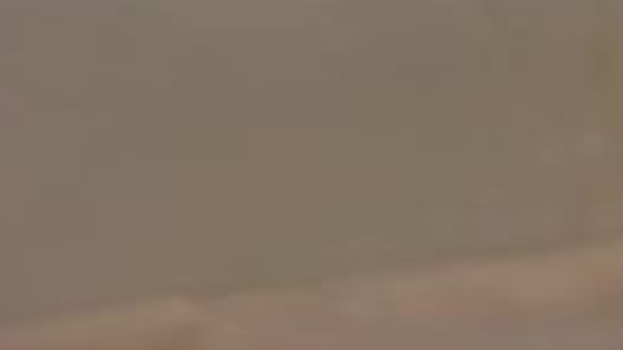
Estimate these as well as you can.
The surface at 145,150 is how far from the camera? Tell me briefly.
Maybe 64.2 centimetres.

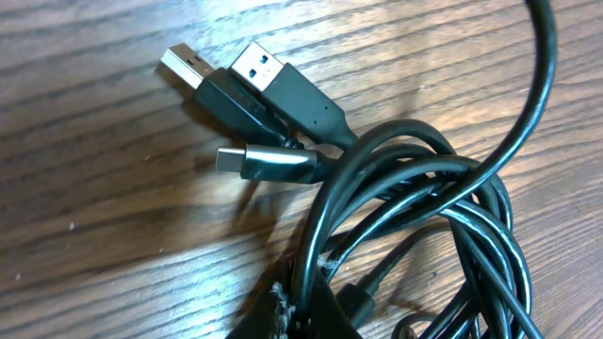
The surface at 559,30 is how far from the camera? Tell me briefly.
Maybe 15.5 centimetres.

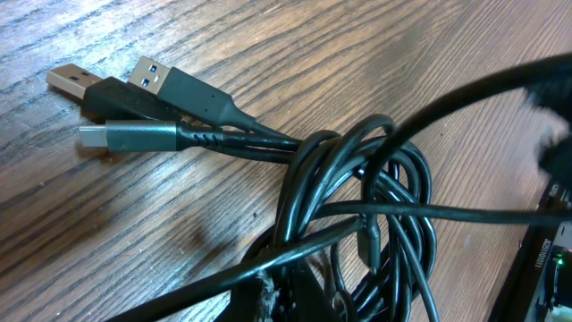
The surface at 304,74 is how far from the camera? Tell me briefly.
Maybe 16.0 centimetres.

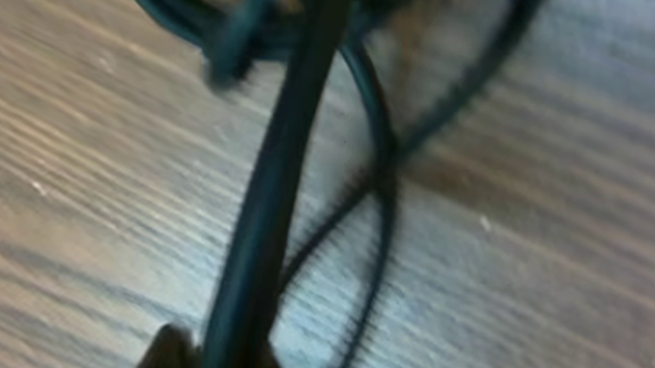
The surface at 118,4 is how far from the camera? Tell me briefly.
Maybe 12.8 centimetres.

